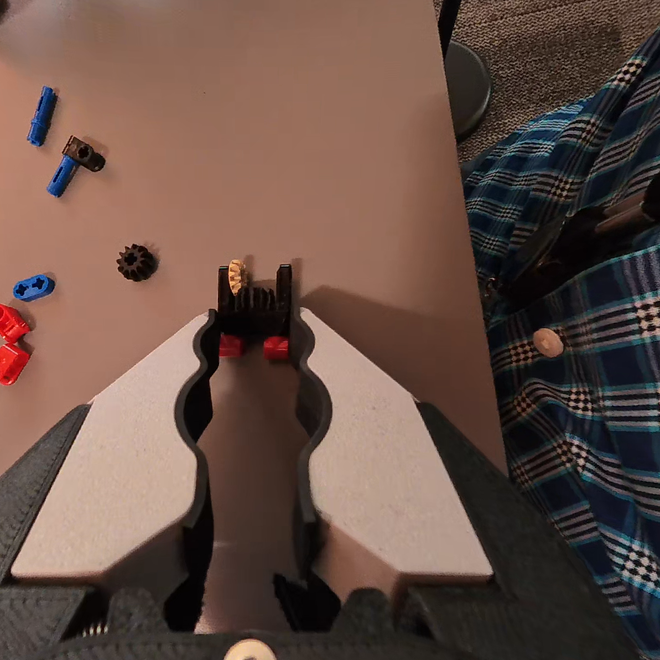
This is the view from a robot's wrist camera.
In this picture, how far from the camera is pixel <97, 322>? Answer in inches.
About 6.2 in from the camera.
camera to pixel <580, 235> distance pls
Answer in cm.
Somewhere near 14.0 cm.
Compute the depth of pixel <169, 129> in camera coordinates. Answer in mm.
Roughly 174 mm.
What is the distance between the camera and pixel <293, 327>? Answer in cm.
Around 12.5 cm.
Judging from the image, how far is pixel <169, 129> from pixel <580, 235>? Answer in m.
It's about 0.146 m.
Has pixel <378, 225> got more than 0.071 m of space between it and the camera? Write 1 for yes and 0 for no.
1
